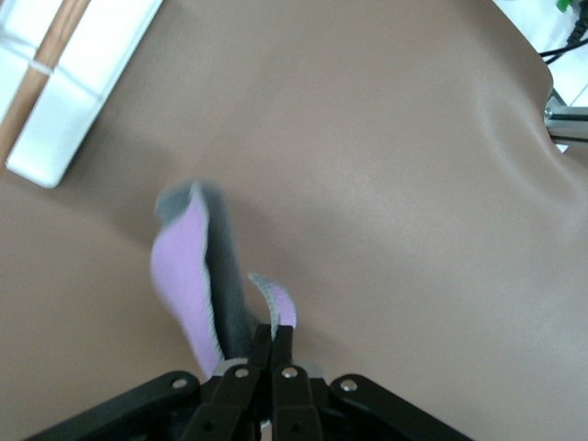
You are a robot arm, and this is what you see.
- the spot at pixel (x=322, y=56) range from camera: 16.0 in.
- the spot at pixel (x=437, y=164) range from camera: 18.9 in.
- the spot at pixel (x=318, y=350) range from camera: 20.8 in.
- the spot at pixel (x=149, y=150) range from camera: 15.6 in.
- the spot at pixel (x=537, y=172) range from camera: 20.1 in.
